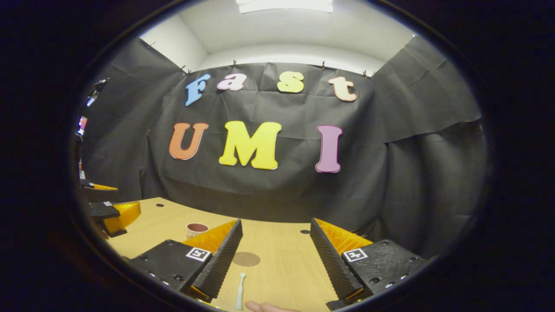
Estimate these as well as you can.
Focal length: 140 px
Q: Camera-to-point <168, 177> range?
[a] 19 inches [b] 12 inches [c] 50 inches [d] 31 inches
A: [d] 31 inches
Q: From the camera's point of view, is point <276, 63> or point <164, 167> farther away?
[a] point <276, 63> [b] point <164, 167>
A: [a] point <276, 63>
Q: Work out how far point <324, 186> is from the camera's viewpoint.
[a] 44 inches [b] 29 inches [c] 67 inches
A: [b] 29 inches
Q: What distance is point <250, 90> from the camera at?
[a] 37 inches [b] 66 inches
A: [a] 37 inches
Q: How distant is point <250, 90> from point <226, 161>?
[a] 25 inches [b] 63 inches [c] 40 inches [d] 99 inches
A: [a] 25 inches
